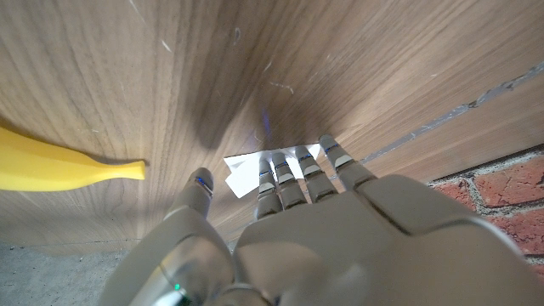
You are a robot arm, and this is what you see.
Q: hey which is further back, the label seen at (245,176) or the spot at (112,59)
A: label seen at (245,176)
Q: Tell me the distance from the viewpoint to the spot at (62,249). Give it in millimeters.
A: 310
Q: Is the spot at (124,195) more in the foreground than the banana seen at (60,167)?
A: No.
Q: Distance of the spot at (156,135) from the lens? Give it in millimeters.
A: 111
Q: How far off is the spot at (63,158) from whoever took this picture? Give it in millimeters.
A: 104
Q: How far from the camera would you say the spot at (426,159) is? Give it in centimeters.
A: 18.9
